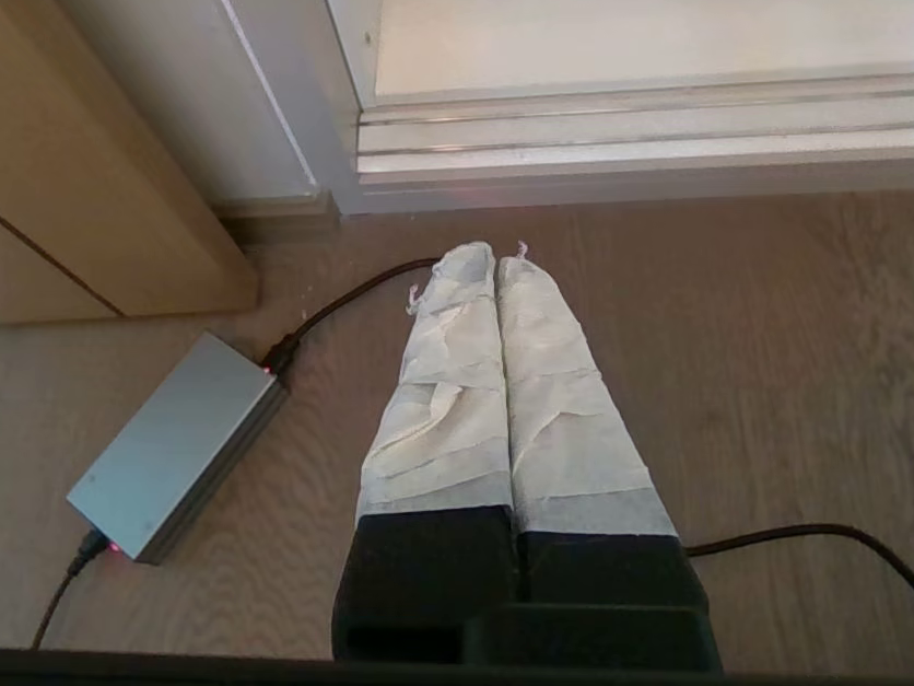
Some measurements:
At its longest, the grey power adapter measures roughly 21.1 cm.
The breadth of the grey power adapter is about 10.9 cm.
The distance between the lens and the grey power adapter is 67.8 cm.
